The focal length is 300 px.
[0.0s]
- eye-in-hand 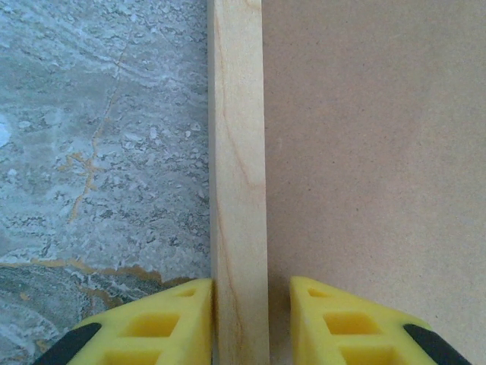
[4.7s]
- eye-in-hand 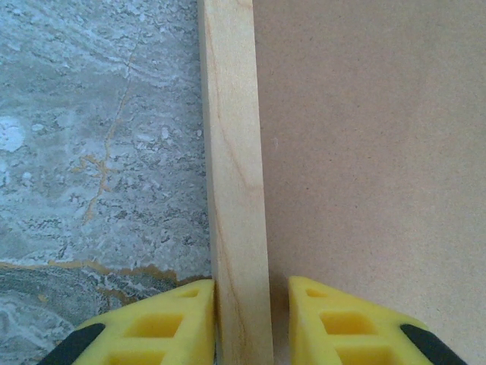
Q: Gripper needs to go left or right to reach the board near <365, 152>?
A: right
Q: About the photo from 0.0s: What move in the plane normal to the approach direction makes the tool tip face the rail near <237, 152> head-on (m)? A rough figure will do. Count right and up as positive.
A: [0.00, 0.04]
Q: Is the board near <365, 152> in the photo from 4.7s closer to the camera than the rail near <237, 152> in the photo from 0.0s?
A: No
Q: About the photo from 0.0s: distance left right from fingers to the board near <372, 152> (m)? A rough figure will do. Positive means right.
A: 0.05
